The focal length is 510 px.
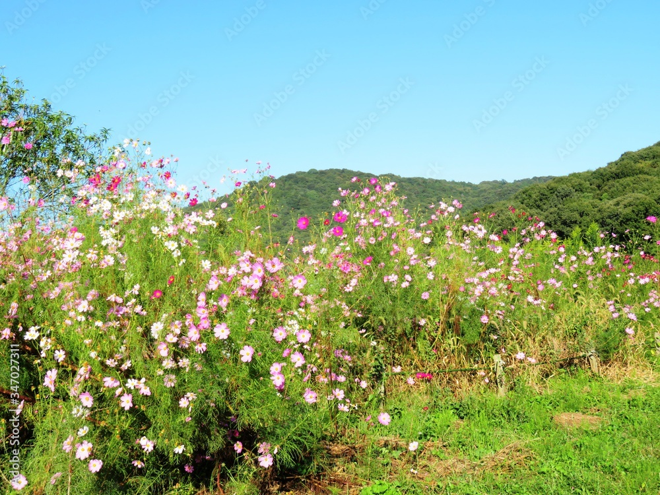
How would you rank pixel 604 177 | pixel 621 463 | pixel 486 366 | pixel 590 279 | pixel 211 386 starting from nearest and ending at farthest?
pixel 211 386
pixel 621 463
pixel 486 366
pixel 590 279
pixel 604 177

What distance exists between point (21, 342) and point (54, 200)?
263 cm

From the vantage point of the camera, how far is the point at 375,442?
3348 mm

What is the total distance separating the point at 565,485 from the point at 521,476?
0.25 metres

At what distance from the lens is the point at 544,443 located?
11.3 feet

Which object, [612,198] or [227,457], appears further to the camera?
[612,198]

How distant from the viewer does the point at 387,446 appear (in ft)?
11.0

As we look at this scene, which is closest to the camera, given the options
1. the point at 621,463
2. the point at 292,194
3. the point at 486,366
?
the point at 621,463

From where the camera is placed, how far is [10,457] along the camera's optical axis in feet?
9.88

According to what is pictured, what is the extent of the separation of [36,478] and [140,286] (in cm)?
108

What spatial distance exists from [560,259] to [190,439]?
5.26 meters

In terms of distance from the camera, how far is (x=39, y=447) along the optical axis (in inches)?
107

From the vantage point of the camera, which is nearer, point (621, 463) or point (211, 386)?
point (211, 386)

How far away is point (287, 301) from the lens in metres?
3.26

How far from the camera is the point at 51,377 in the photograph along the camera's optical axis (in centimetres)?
271

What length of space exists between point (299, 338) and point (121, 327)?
1.00 meters

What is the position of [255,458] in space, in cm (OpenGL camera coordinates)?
(-40, -112, -274)

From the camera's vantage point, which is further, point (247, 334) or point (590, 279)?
point (590, 279)

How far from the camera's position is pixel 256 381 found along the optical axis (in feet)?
8.46

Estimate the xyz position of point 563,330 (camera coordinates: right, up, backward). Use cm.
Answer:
(223, -79, -490)

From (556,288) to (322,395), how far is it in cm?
340

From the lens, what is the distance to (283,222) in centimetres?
614

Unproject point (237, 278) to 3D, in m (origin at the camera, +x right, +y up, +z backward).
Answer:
(-0.53, -0.18, -2.94)
